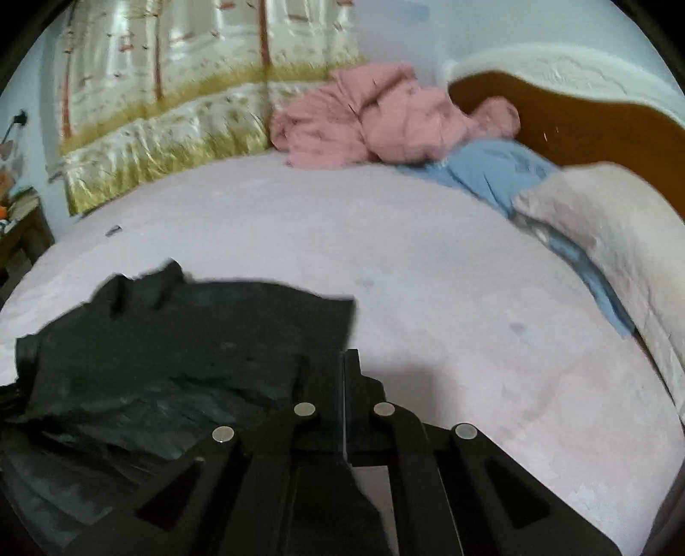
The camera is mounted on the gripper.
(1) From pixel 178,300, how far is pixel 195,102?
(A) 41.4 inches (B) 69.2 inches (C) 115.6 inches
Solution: A
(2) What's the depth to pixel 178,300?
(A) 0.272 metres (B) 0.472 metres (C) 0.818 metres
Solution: A
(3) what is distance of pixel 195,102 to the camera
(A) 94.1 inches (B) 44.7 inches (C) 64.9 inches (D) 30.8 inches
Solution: D
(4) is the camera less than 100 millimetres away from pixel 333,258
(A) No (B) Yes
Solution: A
